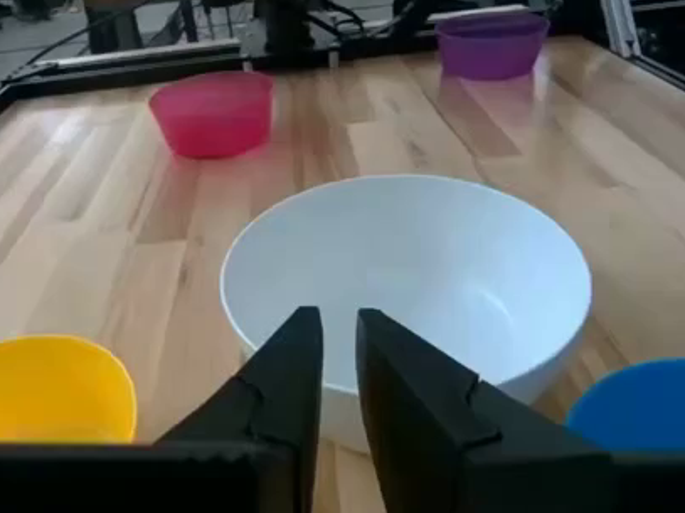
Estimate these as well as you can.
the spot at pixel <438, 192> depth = 13 in
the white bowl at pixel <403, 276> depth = 13 in
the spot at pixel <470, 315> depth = 12 in
